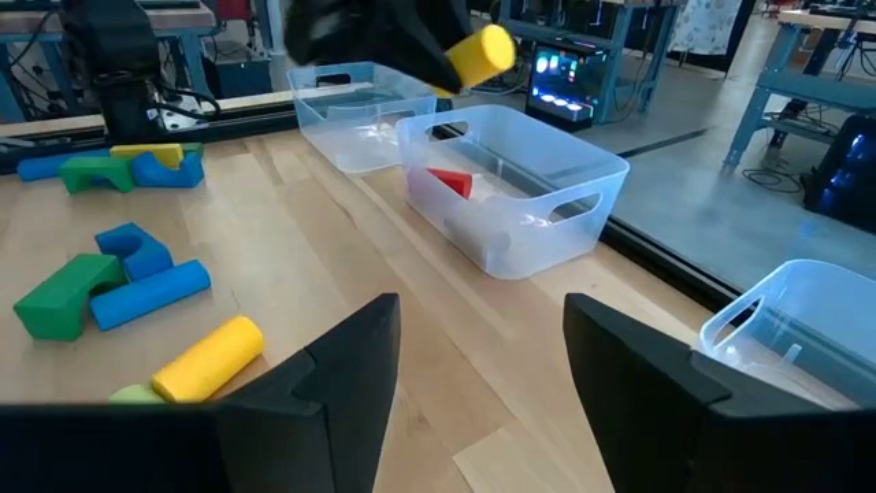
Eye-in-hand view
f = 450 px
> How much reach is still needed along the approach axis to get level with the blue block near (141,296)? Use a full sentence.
Projected onto the approach axis, the distance from the fingertips to the blue block near (141,296) comes to 192 millimetres.
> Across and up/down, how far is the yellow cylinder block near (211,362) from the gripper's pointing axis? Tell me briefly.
You'd move 146 millimetres to the left and 103 millimetres down.
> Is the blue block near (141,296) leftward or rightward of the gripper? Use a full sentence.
Relative to my fingers, the blue block near (141,296) is on my left.
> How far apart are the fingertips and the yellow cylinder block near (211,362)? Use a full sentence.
Measured at the fingertips, my distance to the yellow cylinder block near (211,362) is 219 millimetres.
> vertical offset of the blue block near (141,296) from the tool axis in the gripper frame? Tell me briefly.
It's 92 millimetres down.
